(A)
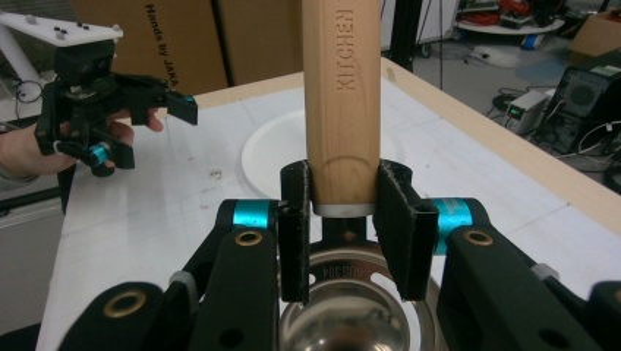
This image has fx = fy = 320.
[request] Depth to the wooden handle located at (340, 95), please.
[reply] I'd say 9.3 cm.
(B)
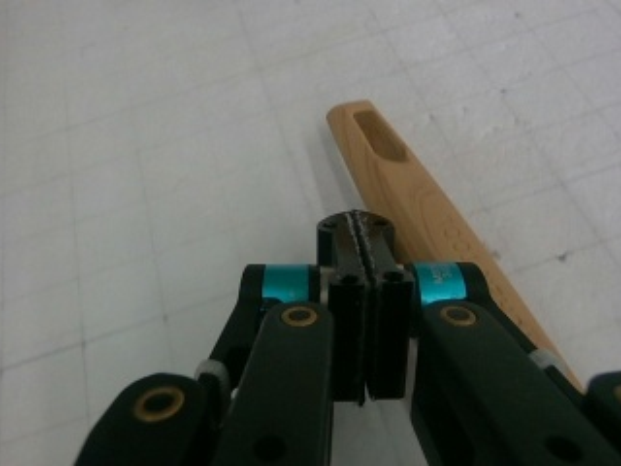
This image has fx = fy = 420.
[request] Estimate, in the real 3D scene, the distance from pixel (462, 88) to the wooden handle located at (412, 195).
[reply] The distance is about 6.0 cm.
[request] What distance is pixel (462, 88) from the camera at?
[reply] Approximately 13.9 cm.
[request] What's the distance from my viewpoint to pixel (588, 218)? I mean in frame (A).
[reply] Estimated at 32.1 cm.
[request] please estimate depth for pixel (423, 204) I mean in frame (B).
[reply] Roughly 9.9 cm from the viewpoint.
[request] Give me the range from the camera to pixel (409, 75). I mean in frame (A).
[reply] Close to 62.9 cm.
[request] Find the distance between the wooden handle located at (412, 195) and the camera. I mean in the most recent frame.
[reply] 10.1 cm.
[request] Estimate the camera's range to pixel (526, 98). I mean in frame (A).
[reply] 149.1 cm, roughly.
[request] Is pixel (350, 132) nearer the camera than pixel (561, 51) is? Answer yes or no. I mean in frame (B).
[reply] Yes
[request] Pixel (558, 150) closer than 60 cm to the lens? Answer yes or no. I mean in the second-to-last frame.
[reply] No
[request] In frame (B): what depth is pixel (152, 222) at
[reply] Around 13.0 cm.
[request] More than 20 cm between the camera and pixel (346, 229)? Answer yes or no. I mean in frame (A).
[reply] No
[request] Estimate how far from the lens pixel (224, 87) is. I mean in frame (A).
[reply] Maybe 194.5 cm.
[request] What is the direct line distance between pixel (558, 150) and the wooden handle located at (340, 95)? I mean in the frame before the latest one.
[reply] The distance is about 172.6 cm.
